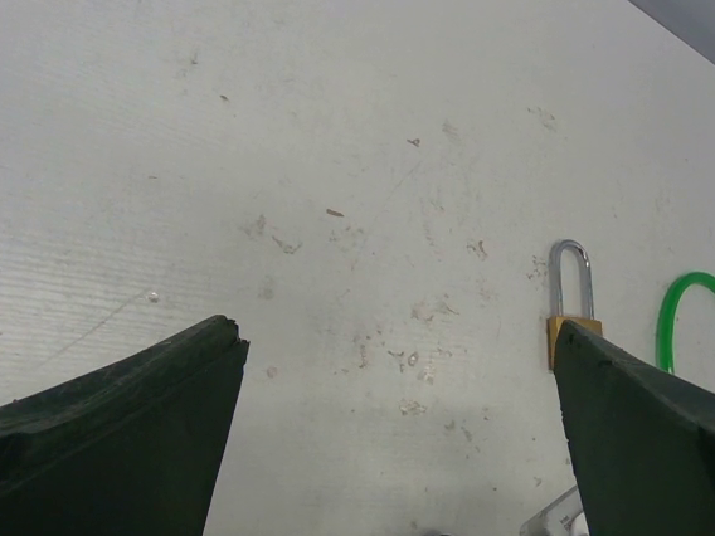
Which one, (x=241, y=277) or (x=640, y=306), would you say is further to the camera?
(x=640, y=306)

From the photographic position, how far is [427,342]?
1.253 feet

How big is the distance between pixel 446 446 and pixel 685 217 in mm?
408

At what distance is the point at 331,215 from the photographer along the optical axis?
0.364 meters

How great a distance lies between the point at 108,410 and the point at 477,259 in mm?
355

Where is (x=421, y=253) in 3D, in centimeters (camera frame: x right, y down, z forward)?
(4.7, -1.0, 39.3)

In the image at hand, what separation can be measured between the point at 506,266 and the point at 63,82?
0.319 meters

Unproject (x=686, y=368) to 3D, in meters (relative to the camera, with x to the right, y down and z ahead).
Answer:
(0.339, 0.103, 0.527)

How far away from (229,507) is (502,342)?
0.225m

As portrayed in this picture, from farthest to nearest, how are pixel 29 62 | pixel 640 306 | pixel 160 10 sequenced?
pixel 640 306 > pixel 160 10 > pixel 29 62

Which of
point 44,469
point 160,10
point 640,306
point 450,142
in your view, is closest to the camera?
point 44,469

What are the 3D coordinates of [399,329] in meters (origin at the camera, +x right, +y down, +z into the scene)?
(0.030, 0.042, 0.373)

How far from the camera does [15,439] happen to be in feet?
0.235

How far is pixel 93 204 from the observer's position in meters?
0.299

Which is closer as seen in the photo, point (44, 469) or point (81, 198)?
point (44, 469)

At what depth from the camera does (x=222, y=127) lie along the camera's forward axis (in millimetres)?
339

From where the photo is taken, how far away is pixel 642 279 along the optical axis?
51.6 centimetres

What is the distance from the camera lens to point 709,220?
0.600 m

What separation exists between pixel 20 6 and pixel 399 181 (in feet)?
0.783

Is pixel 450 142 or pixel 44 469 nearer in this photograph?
pixel 44 469

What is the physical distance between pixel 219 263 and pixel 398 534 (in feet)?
0.666

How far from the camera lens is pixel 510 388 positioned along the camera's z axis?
41.0 cm

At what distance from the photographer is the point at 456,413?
0.383 meters
